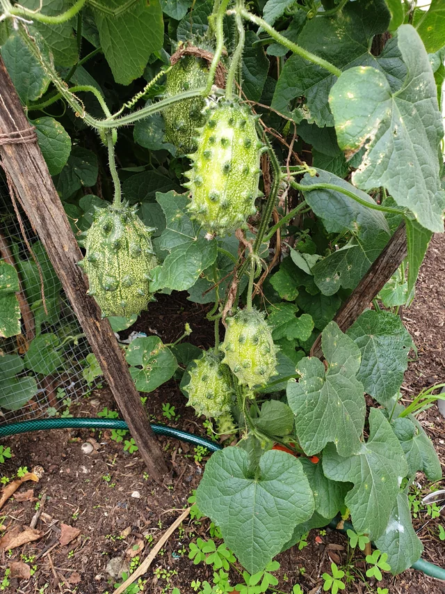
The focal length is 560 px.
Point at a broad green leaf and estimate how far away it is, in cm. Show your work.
Location: (329, 397)
Edges: (320, 451), (334, 322)
Size in the image = √((334 − 320)² + (451 − 322)²) = 130 px
Real size ≈ 12.8 cm
Depth = focal length × real size / size in the image = 560 × 12.8 / 130 = 55.1 cm
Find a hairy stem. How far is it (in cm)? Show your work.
Location: (346, 193)
Edges: (290, 181), (405, 213)
Size in the image = √((405 − 290)² + (213 − 181)²) = 119 px
Real size ≈ 10.5 cm
Depth = focal length × real size / size in the image = 560 × 10.5 / 119 = 49.4 cm
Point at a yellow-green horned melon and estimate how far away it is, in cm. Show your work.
Location: (224, 169)
Edges: (217, 235), (233, 101)
Size in the image = √((233 − 217)² + (235 − 101)²) = 135 px
Real size ≈ 9.6 cm
Depth = focal length × real size / size in the image = 560 × 9.6 / 135 = 39.8 cm
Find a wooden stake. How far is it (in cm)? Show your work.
Location: (370, 283)
Edges: (316, 356), (405, 228)
Size in the image = √((405 − 316)² + (356 − 228)²) = 156 px
Real size ≈ 16.2 cm
Depth = focal length × real size / size in the image = 560 × 16.2 / 156 = 58.2 cm
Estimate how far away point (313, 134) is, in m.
0.566
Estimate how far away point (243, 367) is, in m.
0.499
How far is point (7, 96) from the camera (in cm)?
47.0
